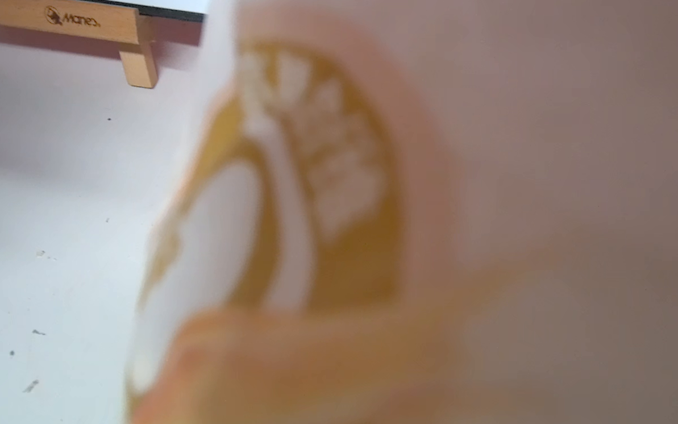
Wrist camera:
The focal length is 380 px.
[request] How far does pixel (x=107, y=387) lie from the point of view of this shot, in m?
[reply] 0.176
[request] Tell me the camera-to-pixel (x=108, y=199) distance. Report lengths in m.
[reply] 0.235
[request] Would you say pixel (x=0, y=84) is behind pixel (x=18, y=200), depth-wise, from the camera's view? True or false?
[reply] True
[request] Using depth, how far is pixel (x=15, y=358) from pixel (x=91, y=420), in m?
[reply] 0.051
